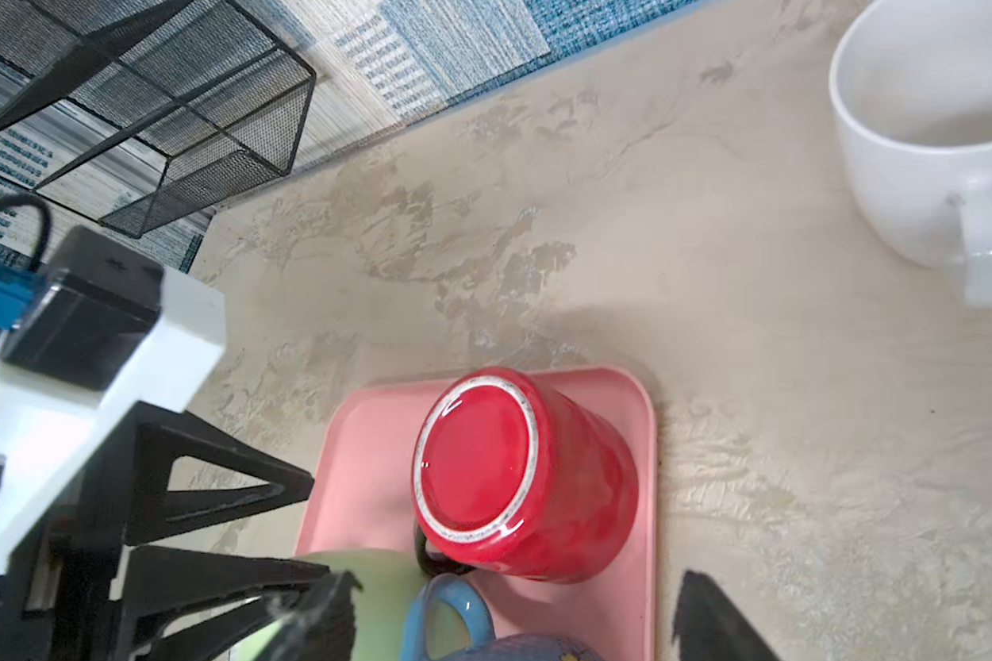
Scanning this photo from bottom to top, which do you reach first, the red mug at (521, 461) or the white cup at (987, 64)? the red mug
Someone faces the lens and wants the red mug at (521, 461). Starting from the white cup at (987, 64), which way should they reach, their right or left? right
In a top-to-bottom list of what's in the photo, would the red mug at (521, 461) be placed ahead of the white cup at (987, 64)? no
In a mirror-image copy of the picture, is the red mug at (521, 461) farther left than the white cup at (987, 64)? no
